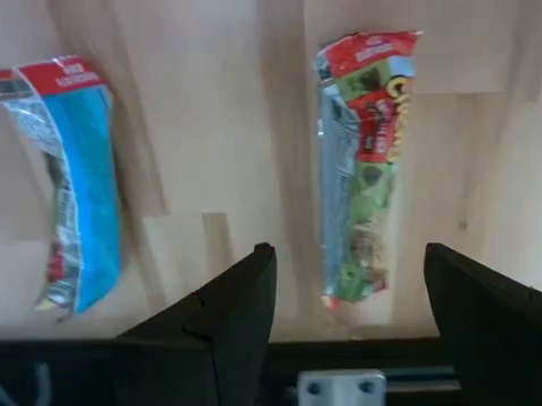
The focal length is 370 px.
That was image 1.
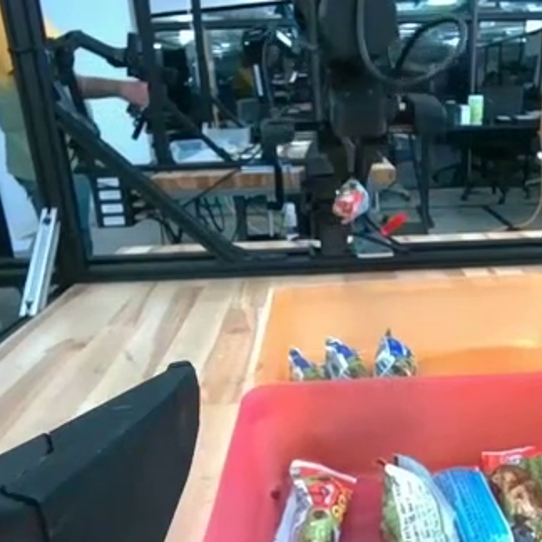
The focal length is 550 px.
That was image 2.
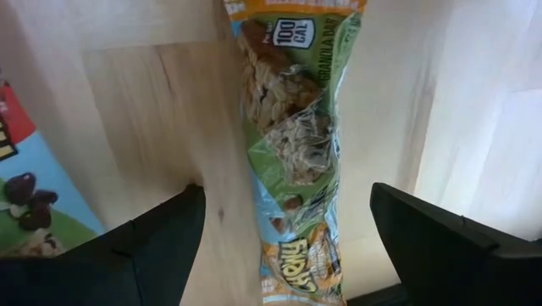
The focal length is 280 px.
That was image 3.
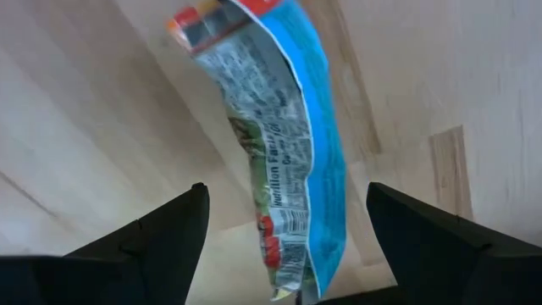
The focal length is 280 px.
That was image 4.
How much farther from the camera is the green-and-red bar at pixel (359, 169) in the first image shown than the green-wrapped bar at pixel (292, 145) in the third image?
6cm
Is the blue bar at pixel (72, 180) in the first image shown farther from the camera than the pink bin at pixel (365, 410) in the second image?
No
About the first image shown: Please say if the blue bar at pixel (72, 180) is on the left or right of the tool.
Left
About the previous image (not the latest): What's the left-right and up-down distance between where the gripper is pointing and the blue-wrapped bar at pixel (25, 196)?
Left 7cm / up 2cm
